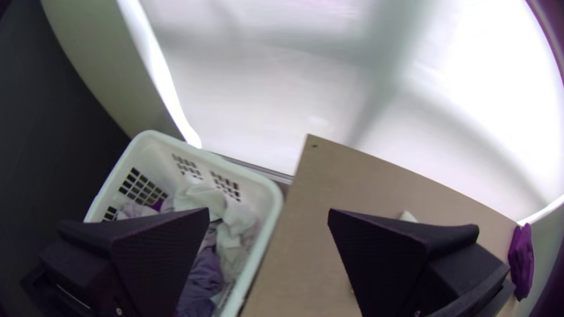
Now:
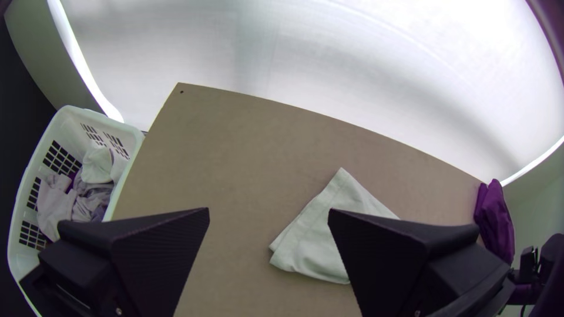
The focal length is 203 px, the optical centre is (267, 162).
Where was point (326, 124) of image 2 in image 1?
[428, 186]
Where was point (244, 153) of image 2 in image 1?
[378, 214]
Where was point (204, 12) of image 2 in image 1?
[353, 74]
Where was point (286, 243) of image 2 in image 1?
hidden
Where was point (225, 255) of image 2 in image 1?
hidden
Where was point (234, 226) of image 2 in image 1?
hidden
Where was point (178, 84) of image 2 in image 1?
[308, 135]
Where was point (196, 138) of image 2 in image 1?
[340, 199]
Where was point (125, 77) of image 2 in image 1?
[226, 109]
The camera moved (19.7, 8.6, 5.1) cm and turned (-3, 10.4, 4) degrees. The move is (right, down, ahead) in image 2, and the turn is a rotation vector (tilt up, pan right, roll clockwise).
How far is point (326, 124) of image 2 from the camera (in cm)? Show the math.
Match in image 1: (428, 186)
Lens distortion: too large to triangulate
Estimated depth ≈ 38.5 cm
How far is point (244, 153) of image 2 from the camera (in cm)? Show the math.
Match in image 1: (378, 214)
Lens distortion: too large to triangulate
Estimated depth ≈ 33.6 cm
